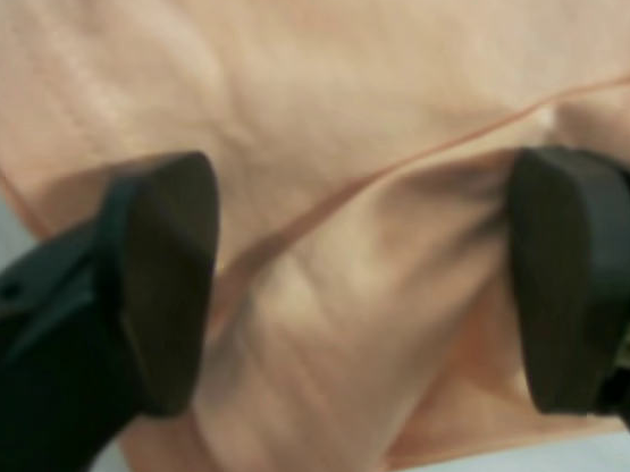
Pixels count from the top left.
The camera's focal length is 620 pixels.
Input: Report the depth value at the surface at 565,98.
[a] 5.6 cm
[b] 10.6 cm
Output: b
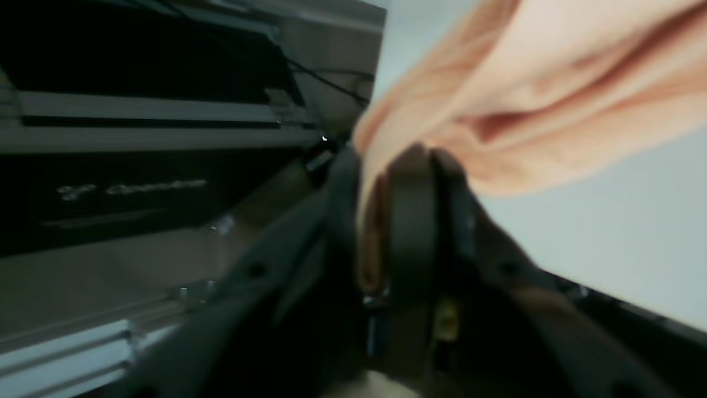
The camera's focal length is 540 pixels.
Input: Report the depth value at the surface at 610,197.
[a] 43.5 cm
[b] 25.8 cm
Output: b
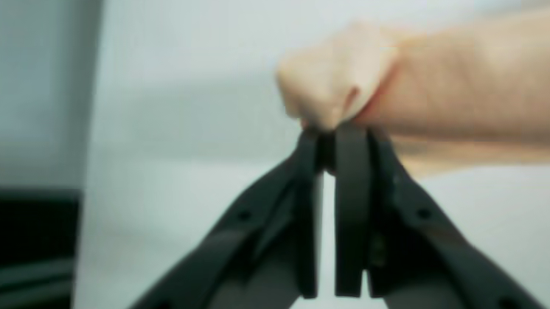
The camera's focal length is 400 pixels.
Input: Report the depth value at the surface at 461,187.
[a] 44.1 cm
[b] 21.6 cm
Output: b
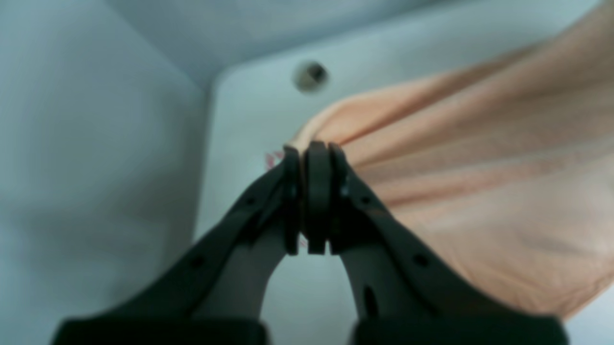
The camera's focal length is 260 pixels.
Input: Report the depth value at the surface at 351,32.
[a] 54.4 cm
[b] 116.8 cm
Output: a
